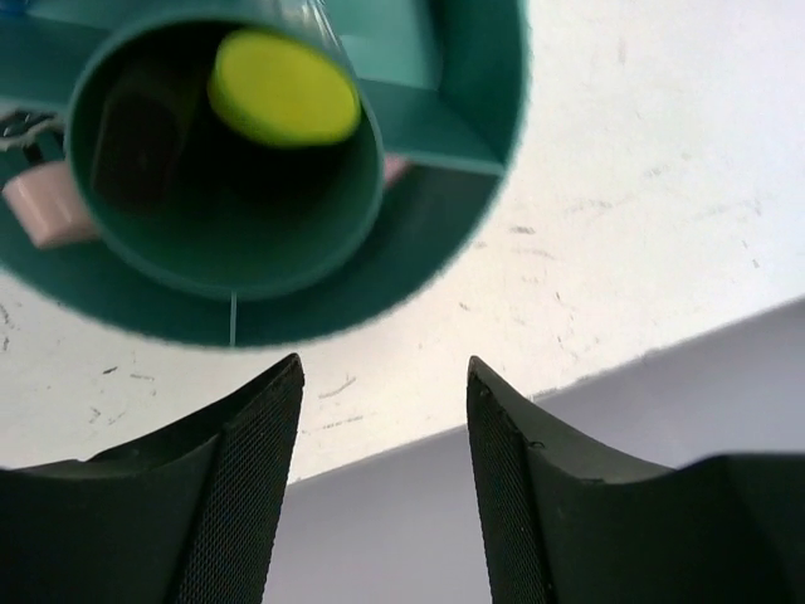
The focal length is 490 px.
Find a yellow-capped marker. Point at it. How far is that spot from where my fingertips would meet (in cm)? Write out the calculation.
Where the fingertips would meet: at (382, 364), depth ≈ 14.9 cm
Yellow-capped marker: at (281, 93), depth ≈ 8.7 cm
Forward = object depth − fingertip depth = 8.7 − 14.9 = -6.2 cm
Right of the fingertips ≈ -1.5 cm
Down from the fingertips ≈ -5.5 cm
Distance = √(forward² + right² + down²) = √((-6.2)² + (-1.5)² + (-5.5)²) = 8.4 cm
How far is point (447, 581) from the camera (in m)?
0.376
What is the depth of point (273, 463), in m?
0.115
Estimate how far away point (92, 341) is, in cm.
26.3
